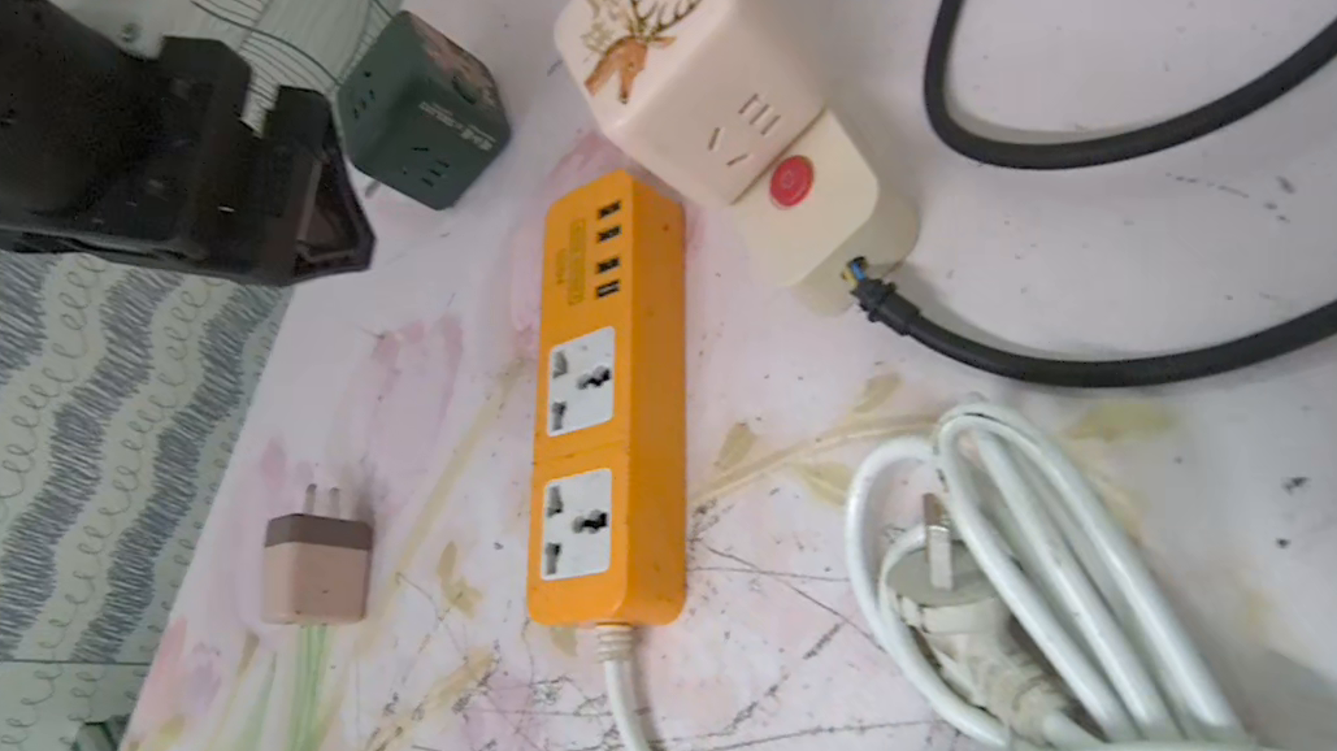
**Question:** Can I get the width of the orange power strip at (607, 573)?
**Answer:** Somewhere near 5.6 centimetres.

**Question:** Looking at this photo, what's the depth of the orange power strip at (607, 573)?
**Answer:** It's roughly 29.4 centimetres from the lens.

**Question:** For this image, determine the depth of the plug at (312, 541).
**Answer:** The depth is 40.2 centimetres.

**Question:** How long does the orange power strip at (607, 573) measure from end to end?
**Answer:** around 15.7 centimetres

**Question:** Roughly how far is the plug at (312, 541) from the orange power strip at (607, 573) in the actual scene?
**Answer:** Looks like 18.6 centimetres.

